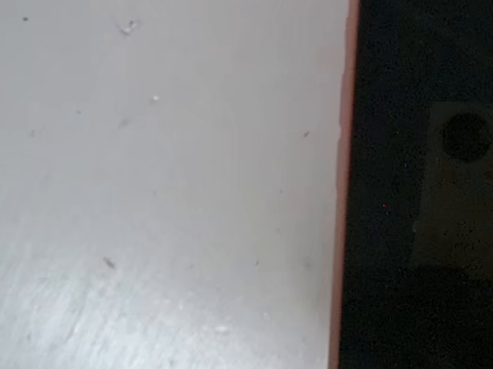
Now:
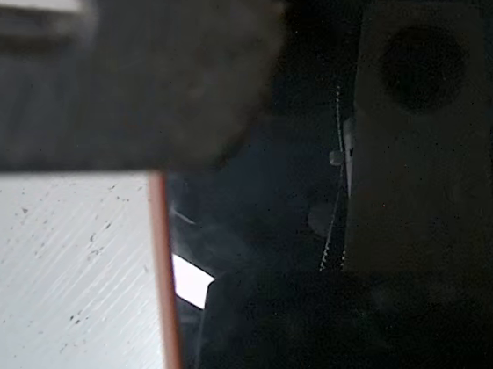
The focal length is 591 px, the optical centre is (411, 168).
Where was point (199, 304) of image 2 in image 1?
moved
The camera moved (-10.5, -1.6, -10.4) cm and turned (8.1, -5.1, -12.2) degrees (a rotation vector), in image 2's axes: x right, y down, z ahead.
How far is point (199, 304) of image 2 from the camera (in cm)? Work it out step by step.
Match in image 1: it moved, so can't triangulate
Depth: about 9.1 cm
